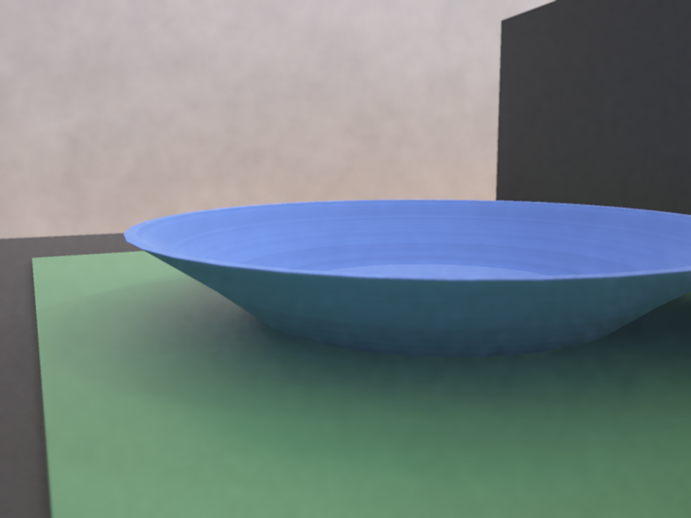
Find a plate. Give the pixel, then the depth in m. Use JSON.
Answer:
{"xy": [432, 251], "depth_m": 0.269}

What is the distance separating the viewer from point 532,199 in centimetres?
40.6

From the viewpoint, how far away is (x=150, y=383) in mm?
146

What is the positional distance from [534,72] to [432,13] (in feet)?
1.014

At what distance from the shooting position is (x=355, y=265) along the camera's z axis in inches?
10.14

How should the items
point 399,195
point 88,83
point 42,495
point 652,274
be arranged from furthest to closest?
point 399,195, point 88,83, point 652,274, point 42,495

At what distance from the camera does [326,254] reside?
26.0cm

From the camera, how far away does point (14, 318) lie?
20.9cm

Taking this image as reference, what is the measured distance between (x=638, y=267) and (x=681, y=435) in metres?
0.107

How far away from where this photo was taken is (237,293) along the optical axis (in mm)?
160

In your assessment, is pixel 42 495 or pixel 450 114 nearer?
pixel 42 495

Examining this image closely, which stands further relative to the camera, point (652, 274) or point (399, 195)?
point (399, 195)

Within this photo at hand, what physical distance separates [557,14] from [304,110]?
1.021 ft

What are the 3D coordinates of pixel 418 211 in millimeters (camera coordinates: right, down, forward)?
(29, -19, 288)

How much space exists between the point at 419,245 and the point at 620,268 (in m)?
0.076

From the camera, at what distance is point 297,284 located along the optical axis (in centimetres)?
13.8

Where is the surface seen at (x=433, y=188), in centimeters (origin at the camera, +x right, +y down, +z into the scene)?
(8.6, -6.9, 70.6)

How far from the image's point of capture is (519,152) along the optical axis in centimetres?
41.9
